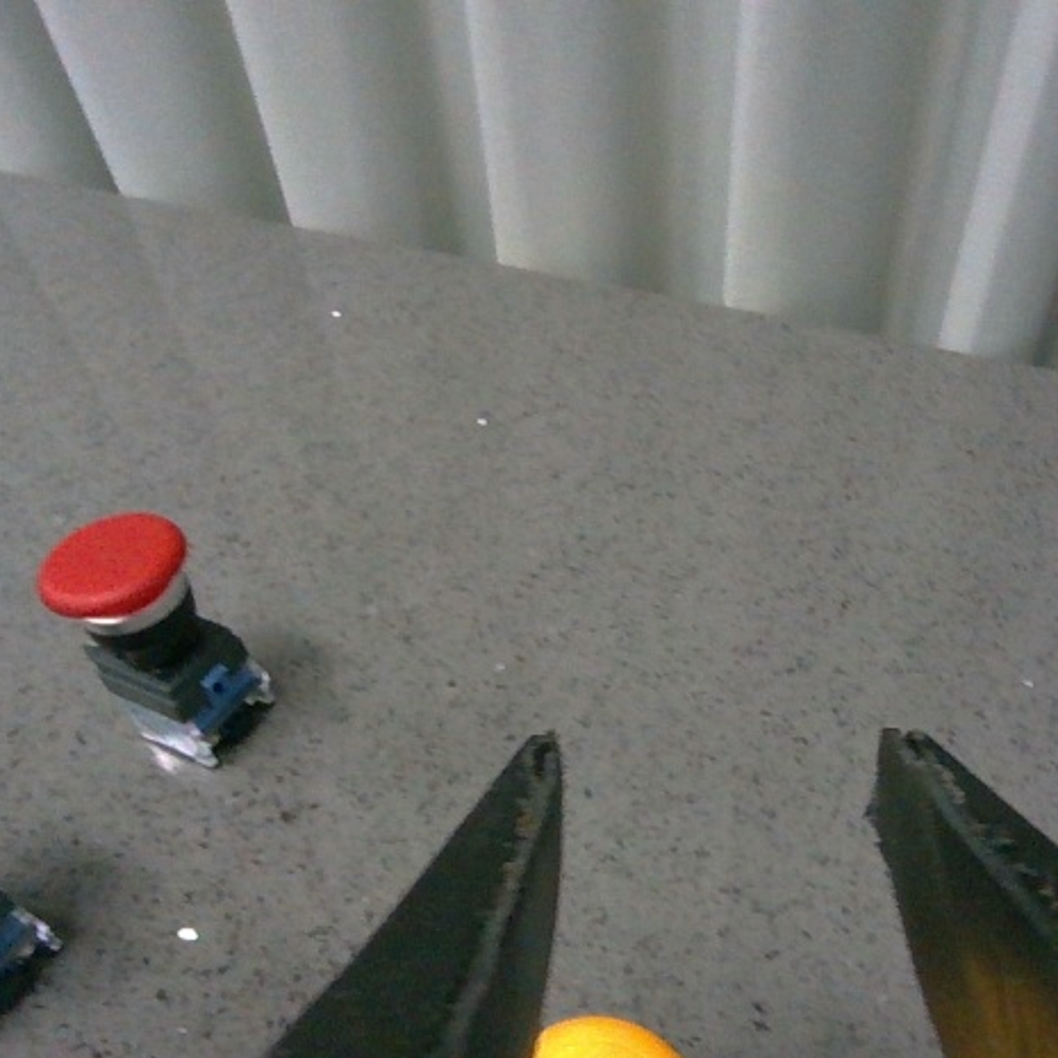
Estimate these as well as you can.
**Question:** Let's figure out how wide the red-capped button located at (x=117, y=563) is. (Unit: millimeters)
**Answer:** Approx. 36 millimeters

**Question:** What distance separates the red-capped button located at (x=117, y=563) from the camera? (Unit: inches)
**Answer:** Approx. 9.6 inches

